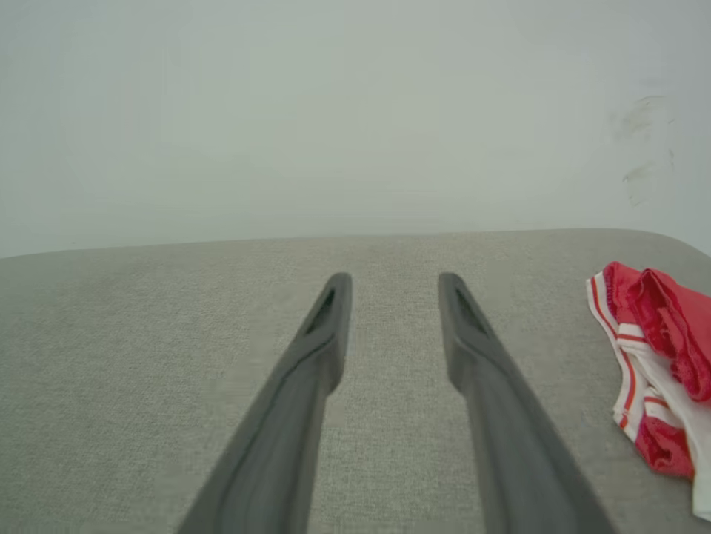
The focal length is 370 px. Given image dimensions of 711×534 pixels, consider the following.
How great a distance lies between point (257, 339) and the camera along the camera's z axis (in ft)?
1.017

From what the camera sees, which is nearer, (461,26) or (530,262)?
(530,262)

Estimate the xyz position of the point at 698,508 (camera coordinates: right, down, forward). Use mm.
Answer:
(171, 122, 158)

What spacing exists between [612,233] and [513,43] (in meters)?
0.315

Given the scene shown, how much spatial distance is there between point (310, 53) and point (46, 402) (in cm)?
54.7

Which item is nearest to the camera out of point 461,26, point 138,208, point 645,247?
point 645,247

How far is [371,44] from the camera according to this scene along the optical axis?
0.547m

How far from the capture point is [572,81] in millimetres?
516

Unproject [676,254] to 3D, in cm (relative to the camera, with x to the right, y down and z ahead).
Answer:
(37.3, -1.4, 38.0)

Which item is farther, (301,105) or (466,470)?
(301,105)

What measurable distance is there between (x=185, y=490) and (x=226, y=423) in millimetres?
43

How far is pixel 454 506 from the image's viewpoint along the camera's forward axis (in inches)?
7.24

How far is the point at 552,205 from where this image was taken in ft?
2.001

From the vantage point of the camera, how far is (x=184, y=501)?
8.12 inches

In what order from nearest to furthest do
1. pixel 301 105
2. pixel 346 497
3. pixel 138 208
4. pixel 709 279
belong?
1. pixel 346 497
2. pixel 709 279
3. pixel 301 105
4. pixel 138 208

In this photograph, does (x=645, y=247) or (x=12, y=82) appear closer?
(x=645, y=247)

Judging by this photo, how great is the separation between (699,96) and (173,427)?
2.572ft

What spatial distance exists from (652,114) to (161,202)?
0.888 meters

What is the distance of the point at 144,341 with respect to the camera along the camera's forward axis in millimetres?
329

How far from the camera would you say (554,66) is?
0.512 metres

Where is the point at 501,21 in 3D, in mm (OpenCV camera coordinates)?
(213, -359, 500)

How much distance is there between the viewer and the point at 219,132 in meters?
0.656

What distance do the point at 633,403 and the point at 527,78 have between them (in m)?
0.501
